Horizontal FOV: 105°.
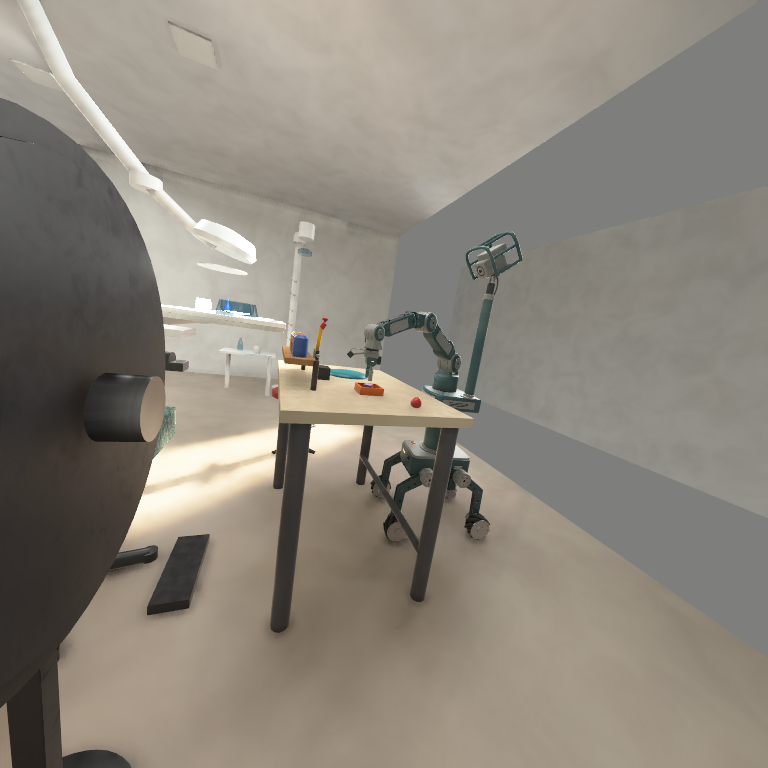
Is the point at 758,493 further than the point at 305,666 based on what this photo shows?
Yes

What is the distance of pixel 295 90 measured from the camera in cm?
242.0

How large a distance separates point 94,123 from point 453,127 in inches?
102.72

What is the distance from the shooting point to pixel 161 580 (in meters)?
1.142

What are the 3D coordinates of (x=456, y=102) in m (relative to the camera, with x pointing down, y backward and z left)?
(-2.224, -2.295, -0.573)

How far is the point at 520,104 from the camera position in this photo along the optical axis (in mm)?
2224

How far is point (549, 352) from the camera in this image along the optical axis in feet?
15.920

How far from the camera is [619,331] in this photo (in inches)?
153.16

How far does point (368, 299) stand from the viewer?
222.13 inches

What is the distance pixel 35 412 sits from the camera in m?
0.323

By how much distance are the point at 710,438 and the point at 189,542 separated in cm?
460.4

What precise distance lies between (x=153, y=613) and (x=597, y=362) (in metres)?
5.065

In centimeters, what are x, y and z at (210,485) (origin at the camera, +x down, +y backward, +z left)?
(65.2, -186.5, 111.4)

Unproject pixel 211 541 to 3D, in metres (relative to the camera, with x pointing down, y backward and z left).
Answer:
(0.770, -1.420, 0.843)

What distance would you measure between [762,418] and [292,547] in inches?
165.80

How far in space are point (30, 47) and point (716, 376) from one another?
693.1 centimetres

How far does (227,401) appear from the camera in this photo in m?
3.627

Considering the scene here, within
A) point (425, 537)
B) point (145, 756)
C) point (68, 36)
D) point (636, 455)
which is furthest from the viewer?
point (636, 455)

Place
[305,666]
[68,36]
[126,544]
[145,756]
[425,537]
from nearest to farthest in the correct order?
[145,756] < [305,666] < [425,537] < [126,544] < [68,36]

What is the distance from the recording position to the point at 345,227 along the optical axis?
17.151ft

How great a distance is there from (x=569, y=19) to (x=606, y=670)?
3.170 metres

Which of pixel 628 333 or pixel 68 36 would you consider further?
pixel 628 333

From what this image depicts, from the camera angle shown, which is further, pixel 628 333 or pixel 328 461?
pixel 628 333
